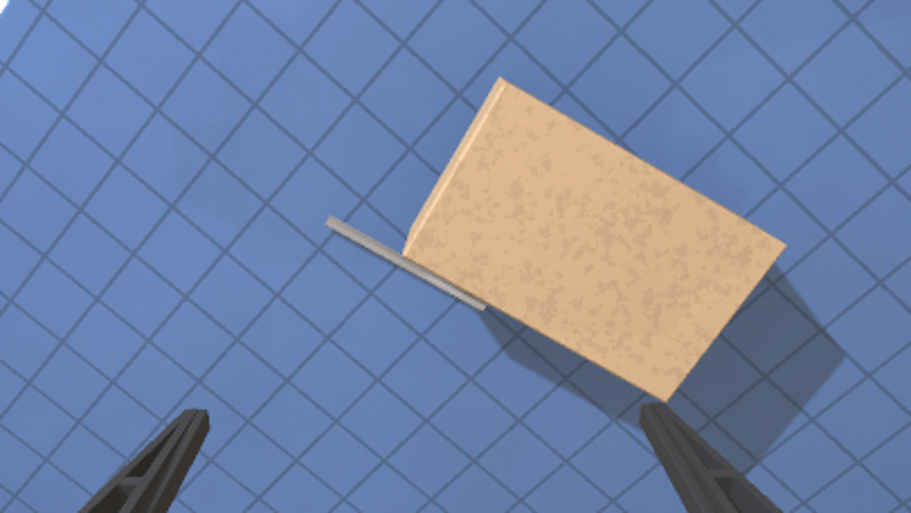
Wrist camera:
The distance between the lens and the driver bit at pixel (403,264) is 18.7 cm.
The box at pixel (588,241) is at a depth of 15.5 cm.
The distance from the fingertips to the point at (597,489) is 11.4 cm.
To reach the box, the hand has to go right.
